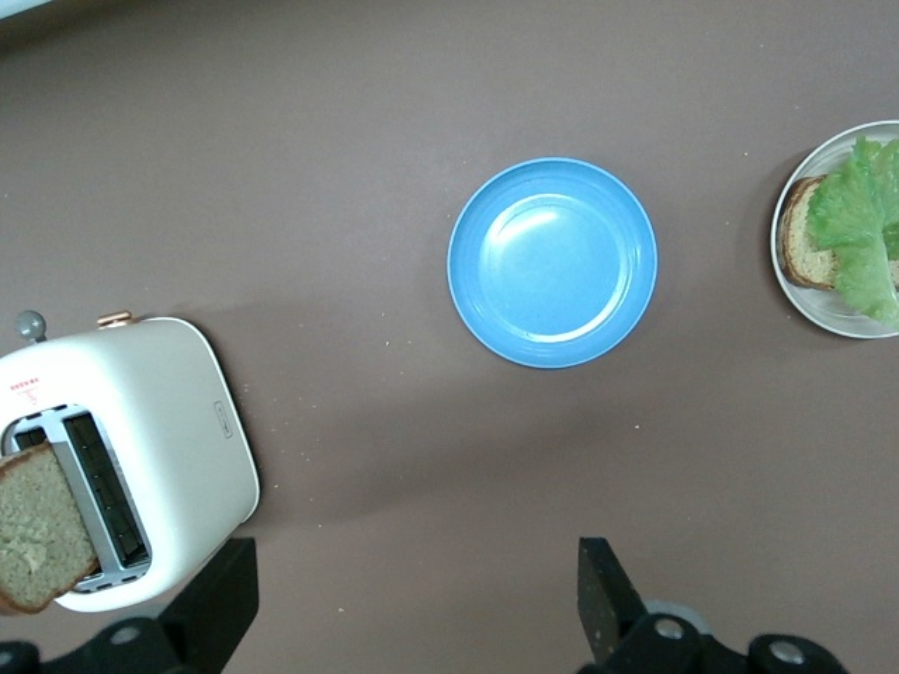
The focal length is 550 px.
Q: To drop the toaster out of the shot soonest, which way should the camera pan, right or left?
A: right
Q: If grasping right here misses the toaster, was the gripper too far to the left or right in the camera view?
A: right
